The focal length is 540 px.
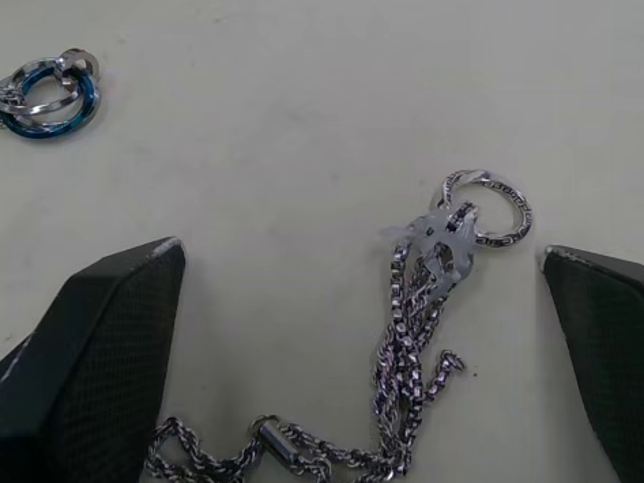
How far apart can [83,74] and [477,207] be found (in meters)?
0.095

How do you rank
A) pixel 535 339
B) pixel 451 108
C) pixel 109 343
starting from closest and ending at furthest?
pixel 109 343 < pixel 535 339 < pixel 451 108

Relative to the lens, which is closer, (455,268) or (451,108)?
(455,268)

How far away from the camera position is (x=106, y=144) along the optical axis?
120 mm

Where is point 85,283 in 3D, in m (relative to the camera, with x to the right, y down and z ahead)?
(-0.032, 0.006, 0.072)

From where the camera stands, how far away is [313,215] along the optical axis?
0.363ft

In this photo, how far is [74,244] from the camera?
10.7 centimetres

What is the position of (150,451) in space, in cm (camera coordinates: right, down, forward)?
(-2.8, 3.4, 8.7)

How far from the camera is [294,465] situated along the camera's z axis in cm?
8.7

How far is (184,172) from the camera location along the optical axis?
11.6cm

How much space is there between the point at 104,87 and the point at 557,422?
122 millimetres

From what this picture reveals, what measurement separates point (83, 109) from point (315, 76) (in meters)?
0.055

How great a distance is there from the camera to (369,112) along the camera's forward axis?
12.5cm

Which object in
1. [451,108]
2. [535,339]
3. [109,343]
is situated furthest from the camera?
[451,108]

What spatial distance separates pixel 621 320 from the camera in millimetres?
76

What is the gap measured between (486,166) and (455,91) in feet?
0.077

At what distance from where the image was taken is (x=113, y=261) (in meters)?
0.084

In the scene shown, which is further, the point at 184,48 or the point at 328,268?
the point at 184,48

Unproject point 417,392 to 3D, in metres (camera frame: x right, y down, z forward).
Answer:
(0.016, 0.026, 0.092)

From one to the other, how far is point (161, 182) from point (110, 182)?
0.036 ft

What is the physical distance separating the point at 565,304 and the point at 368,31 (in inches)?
3.41

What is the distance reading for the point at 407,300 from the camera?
98 millimetres
